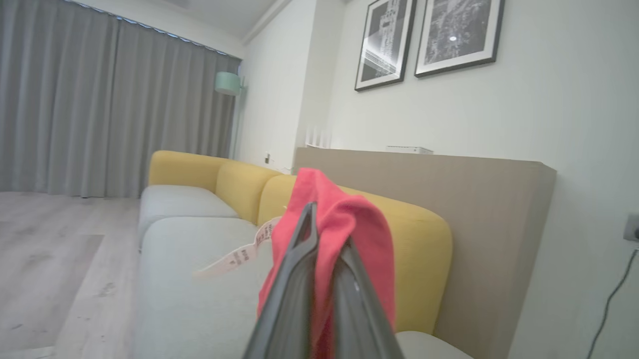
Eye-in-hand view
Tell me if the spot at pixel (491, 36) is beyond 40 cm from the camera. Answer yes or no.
yes
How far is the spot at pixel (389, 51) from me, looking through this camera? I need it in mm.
1514 mm
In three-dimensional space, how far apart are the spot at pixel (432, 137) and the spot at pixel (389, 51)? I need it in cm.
67.1 cm
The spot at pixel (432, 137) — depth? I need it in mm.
1258 mm
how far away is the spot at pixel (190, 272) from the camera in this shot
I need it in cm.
76.1 cm
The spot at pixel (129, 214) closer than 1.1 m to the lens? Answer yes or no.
no
